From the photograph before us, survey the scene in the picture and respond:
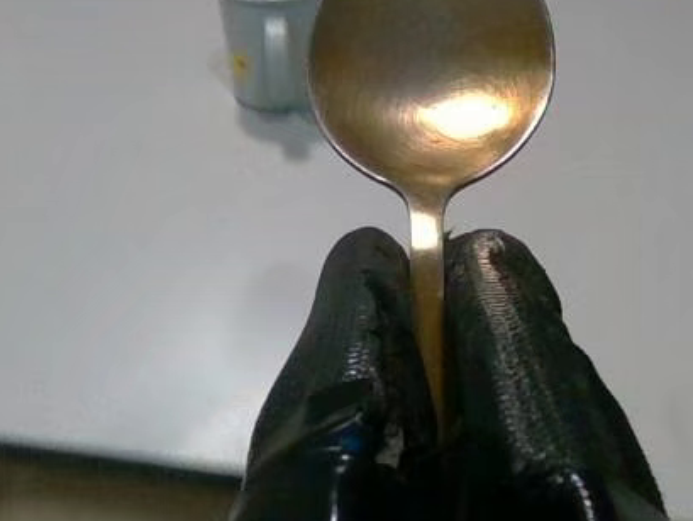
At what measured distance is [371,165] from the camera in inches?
4.62

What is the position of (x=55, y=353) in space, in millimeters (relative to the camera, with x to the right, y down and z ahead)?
(-119, 38, 290)

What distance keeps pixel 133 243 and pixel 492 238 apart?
0.271 meters

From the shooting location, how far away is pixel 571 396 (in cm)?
6.5

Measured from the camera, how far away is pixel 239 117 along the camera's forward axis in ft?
1.440

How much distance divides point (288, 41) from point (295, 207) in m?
0.116

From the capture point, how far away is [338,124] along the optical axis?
4.68 inches

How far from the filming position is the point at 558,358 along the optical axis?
0.224ft

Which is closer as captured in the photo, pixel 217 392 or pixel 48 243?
pixel 217 392

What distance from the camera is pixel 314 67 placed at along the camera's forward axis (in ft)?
0.392

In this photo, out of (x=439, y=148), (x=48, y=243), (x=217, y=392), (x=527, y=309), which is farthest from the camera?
(x=48, y=243)

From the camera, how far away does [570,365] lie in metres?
0.068

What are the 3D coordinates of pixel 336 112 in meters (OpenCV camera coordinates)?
(-0.002, -0.026, 0.119)

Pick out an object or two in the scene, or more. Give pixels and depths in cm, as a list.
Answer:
- metal spoon [432, 53]: 11.8 cm

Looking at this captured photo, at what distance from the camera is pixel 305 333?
77 mm

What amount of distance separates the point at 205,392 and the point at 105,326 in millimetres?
63

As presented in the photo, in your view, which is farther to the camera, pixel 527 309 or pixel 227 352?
pixel 227 352

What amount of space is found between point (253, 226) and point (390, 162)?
237mm
